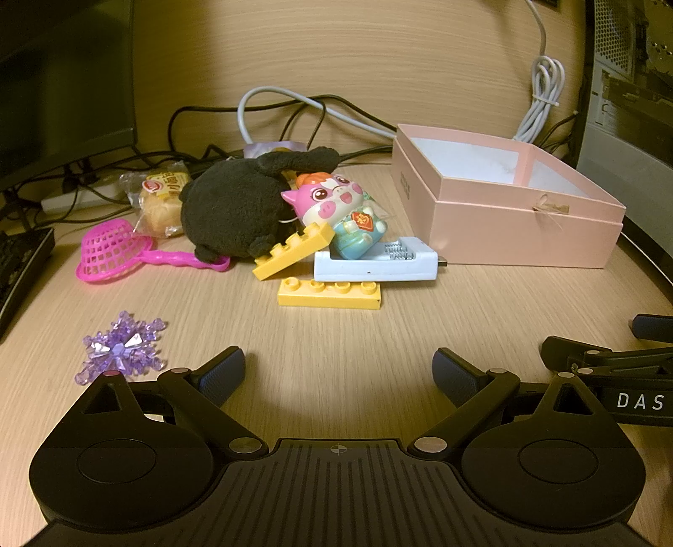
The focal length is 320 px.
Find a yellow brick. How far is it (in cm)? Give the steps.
Pixel: (311, 293)
Edge pixels: (278, 291), (380, 296)
Size in pixels = sqrt((380 - 278)^2 + (296 - 291)^2) = 102 px
Actual size: about 6.2 cm
Distance = focal length * actual size / size in pixels = 320 * 6.2 / 102 = 19.5 cm
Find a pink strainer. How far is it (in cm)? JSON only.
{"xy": [110, 248], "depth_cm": 21.1}
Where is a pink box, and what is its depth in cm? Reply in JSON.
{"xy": [470, 190], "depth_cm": 19.8}
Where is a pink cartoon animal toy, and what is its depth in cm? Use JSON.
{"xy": [323, 198], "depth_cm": 18.2}
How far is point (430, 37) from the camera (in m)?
0.307
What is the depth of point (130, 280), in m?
0.212
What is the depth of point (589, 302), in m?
0.198
